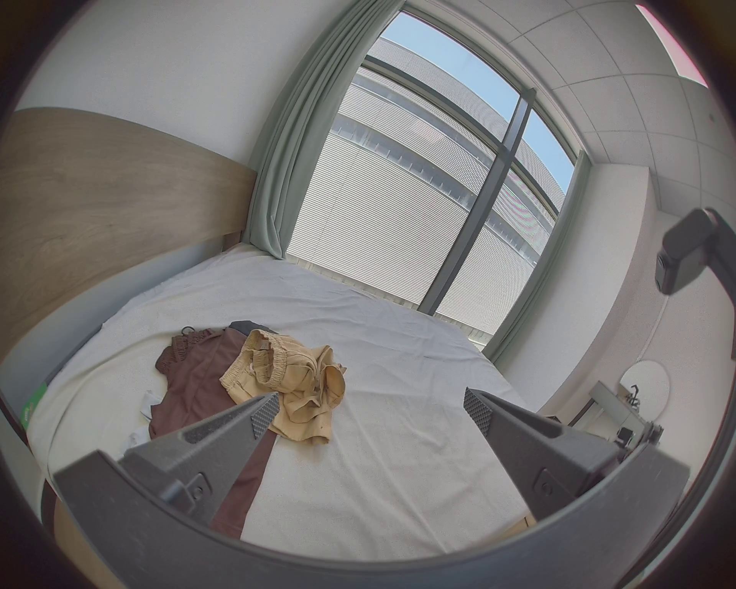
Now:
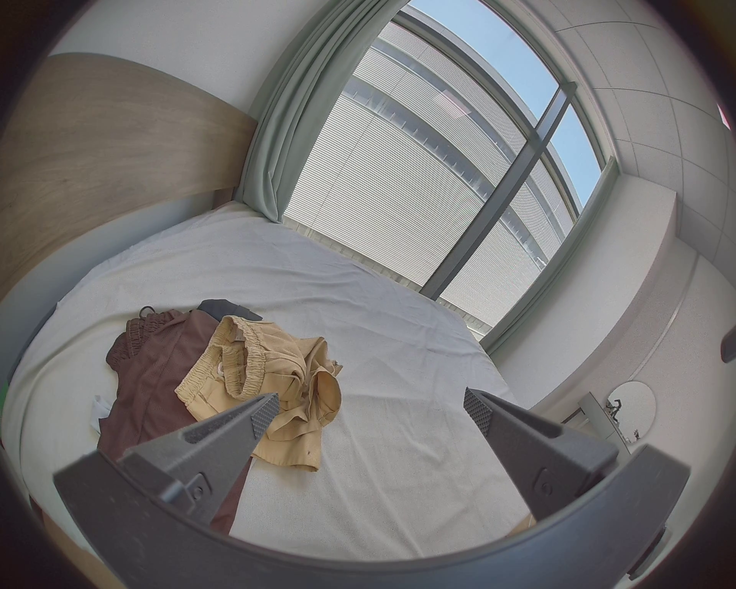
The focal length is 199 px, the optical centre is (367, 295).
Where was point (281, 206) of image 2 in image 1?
[283, 244]
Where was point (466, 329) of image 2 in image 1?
[465, 340]
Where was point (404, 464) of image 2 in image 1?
[405, 446]
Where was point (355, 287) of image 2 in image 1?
[355, 309]
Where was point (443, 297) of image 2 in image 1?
[439, 312]
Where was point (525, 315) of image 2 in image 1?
[522, 318]
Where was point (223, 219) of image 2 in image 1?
[236, 259]
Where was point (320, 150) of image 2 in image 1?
[313, 192]
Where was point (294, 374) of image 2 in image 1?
[309, 365]
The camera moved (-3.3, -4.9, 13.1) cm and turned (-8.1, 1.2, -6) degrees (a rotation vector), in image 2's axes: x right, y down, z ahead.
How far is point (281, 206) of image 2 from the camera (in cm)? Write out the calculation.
Match in image 1: (283, 244)
Lens distortion: too large to triangulate
Estimated depth ≈ 109.3 cm
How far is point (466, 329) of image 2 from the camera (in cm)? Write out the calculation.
Match in image 1: (465, 340)
Lens distortion: too large to triangulate
Estimated depth ≈ 152.7 cm
